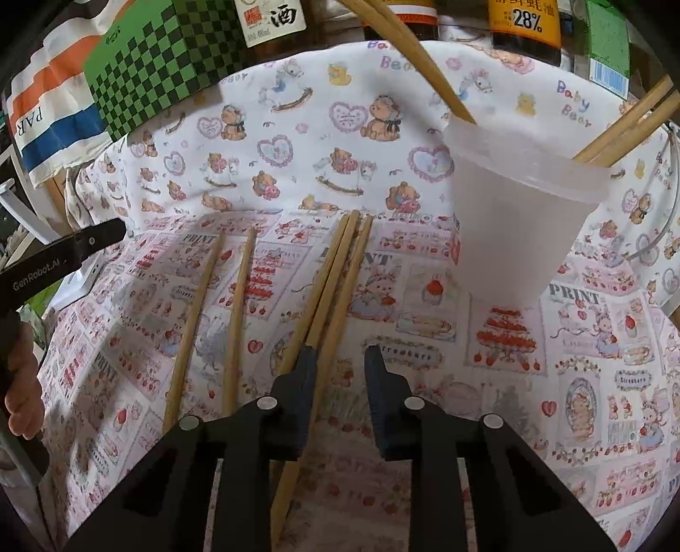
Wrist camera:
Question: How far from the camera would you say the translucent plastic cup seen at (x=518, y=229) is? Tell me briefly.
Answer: Somewhere near 9.7 cm.

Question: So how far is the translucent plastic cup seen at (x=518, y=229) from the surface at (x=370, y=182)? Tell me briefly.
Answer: I get 13.6 cm.

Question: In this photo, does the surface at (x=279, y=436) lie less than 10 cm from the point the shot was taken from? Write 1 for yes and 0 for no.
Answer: 1

